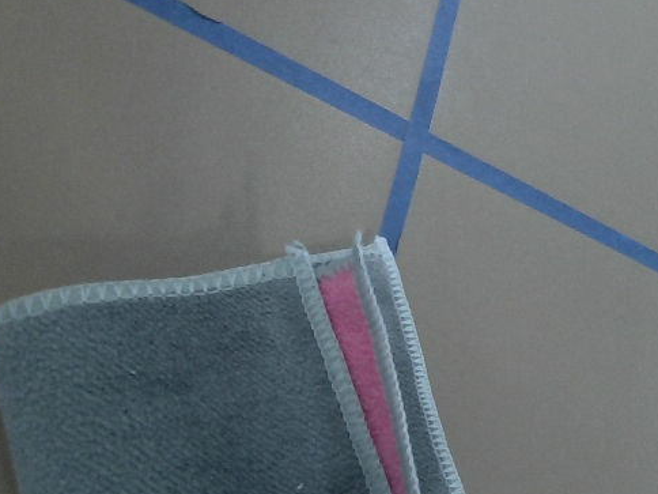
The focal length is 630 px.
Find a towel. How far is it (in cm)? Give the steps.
Position in the image: (227, 427)
Endpoints: (16, 476), (431, 398)
Span in pixels = √((431 − 16)² + (476 − 398)²) = 422 px
Actual span ≈ 13.6 cm
Depth = focal length × actual span ÷ span in pixels = 630 × 13.6 ÷ 422 = 20.3 cm
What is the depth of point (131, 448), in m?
0.187
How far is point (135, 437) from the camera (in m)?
0.188
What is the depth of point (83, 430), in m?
0.184
